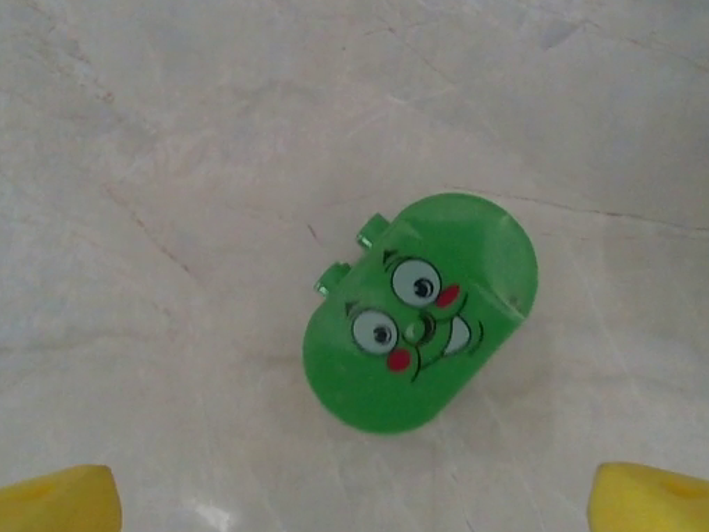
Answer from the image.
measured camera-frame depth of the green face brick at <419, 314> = 13 cm.
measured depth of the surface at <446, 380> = 13 cm.
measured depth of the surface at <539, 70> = 15 cm.
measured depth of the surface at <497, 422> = 16 cm.
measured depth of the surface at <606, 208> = 15 cm.
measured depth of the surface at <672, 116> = 15 cm.
